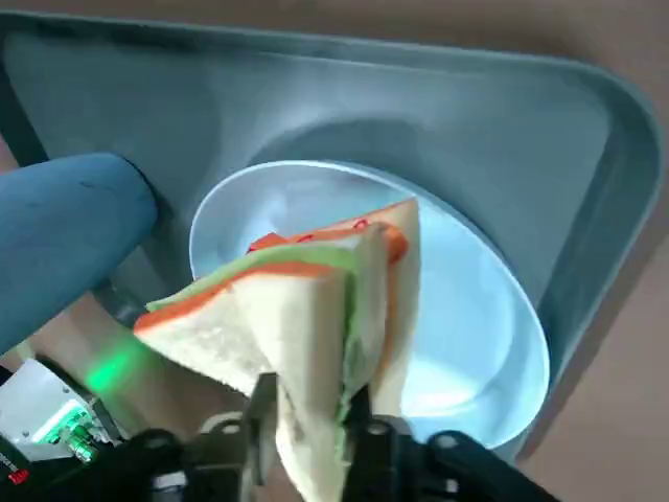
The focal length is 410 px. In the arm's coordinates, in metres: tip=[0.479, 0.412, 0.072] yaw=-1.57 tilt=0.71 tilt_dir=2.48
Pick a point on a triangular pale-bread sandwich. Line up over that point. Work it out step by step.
Triangular pale-bread sandwich: at (315, 315)
Going straight down, the gripper lands at: (382, 286)
Gap right in the picture ~ 0.012 m, after correcting for the viewing angle (in raw pixels, the point is left of the landing spot)
Gap up in the picture ~ 0.063 m, after correcting for the viewing angle (in raw pixels, the point is below the landing spot)
Picture right, in the arm's axes = (cos(yaw), sin(yaw)) = (cos(-1.57), sin(-1.57)) = (0.001, -1.000)
Picture up, in the arm's axes = (-sin(yaw), cos(yaw)) = (1.000, 0.001)
Move = gap right * picture right + gap up * picture up = 0.012 * (0.001, -1.000) + 0.063 * (1.000, 0.001) = (0.063, -0.012) m
Goal = tip + move = (0.479, 0.412) + (0.063, -0.012) = (0.542, 0.400) m
Length of the move = sqrt(0.063**2 + (-0.012)**2) = 0.064 m
Lined up already (within 0.02 m)? 0.064 >= 0.02, so no
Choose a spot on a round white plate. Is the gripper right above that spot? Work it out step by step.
Round white plate: at (460, 346)
Going straight down, the gripper lands at: (382, 286)
Gap right in the picture ~ 0.043 m
Gap up in the picture ~ -0.015 m
Picture right, in the arm's axes = (cos(yaw), sin(yaw)) = (cos(-1.57), sin(-1.57)) = (0.001, -1.000)
Picture up, in the arm's axes = (-sin(yaw), cos(yaw)) = (1.000, 0.001)
Move = gap right * picture right + gap up * picture up = 0.043 * (0.001, -1.000) + (-0.015) * (1.000, 0.001) = (-0.015, -0.043) m
Goal = tip + move = (0.479, 0.412) + (-0.015, -0.043) = (0.464, 0.369) m
Length of the move = sqrt((-0.015)**2 + (-0.043)**2) = 0.046 m
Lined up (within 0.02 m)? 0.046 >= 0.02, so no
